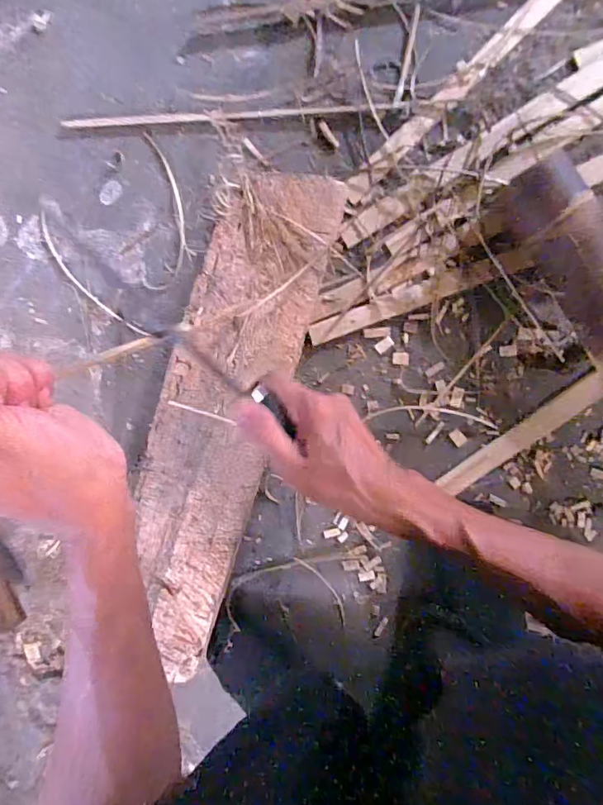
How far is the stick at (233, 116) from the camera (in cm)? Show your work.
Endpoints: (59, 125), (407, 110)
Physical span ≈ 36.7 cm
Span in pixels = √((407 - 59)² + (125 - 110)²) = 348 px
Focal length ≈ 470 px
Depth = focal length × physical span / span in pixels = 470 × 36.7 / 348 = 49.6 cm
